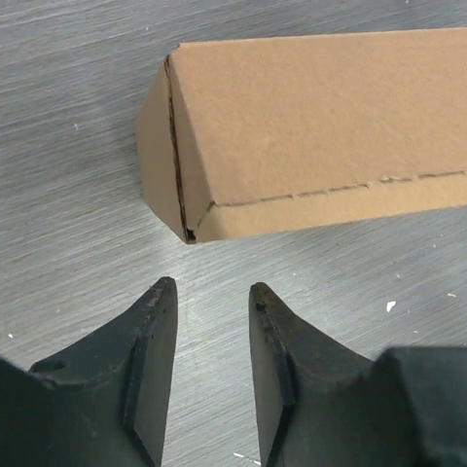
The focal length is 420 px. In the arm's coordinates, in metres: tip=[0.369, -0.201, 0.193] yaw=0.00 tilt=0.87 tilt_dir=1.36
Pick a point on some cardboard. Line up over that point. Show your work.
Cardboard: pixel (313, 130)
Going straight down, the gripper lands at: (157, 254)
Offset right in the picture ≈ 0.022 m
Offset up in the picture ≈ 0.049 m
Picture right, in the arm's axes = (cos(yaw), sin(yaw)) = (cos(0.00), sin(0.00)) = (1.000, 0.000)
Picture up, in the arm's axes = (-sin(yaw), cos(yaw)) = (0.000, 1.000)
Move = offset right · picture right + offset up · picture up = 0.022 · (1.000, 0.000) + 0.049 · (0.000, 1.000) = (0.022, 0.049) m
Target = tip + move = (0.369, -0.201) + (0.022, 0.049) = (0.391, -0.152) m
Length of the move = √(0.022² + 0.049²) = 0.054 m
Lined up already (within 0.02 m)? 0.054 ≥ 0.02, so no
